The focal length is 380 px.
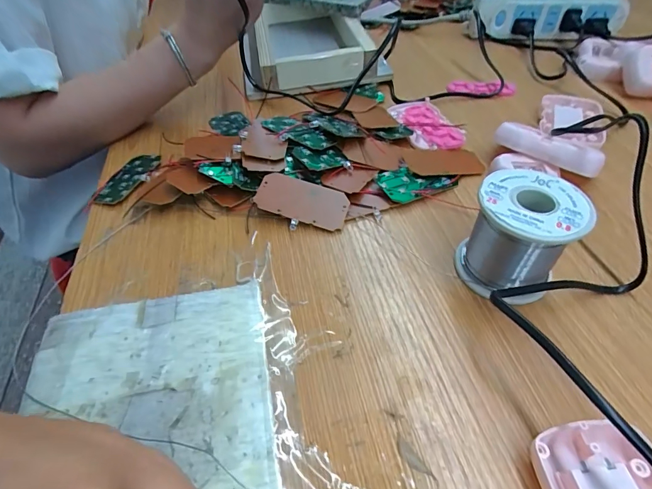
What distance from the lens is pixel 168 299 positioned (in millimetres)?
256

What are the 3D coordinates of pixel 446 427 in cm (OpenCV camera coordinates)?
(6.4, 9.8, 20.7)

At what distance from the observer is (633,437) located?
0.165 metres

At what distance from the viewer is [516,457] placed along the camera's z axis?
19.7cm

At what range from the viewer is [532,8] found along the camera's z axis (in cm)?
54.9

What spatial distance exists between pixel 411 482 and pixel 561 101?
0.408m

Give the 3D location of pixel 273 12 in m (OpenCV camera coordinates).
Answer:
(-0.084, -0.364, 0.595)

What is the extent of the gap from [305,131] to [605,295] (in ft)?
0.887

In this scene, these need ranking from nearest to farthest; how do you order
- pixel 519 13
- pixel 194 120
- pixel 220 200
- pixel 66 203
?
pixel 220 200 → pixel 194 120 → pixel 66 203 → pixel 519 13

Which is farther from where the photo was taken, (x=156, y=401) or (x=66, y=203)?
(x=66, y=203)

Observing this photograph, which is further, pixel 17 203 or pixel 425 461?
pixel 17 203

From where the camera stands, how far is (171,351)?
0.229 meters

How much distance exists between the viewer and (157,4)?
77.5cm

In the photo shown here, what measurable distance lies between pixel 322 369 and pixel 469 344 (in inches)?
3.64

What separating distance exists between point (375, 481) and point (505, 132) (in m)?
0.294

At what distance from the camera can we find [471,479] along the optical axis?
7.49 inches

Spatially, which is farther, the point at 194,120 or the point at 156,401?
the point at 194,120

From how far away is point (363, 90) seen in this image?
1.534ft

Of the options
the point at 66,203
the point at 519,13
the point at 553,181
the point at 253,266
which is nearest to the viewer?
the point at 553,181

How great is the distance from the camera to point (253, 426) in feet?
0.653

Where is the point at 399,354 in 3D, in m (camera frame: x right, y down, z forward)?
(0.044, 0.067, 0.233)

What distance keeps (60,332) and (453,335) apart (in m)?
0.252
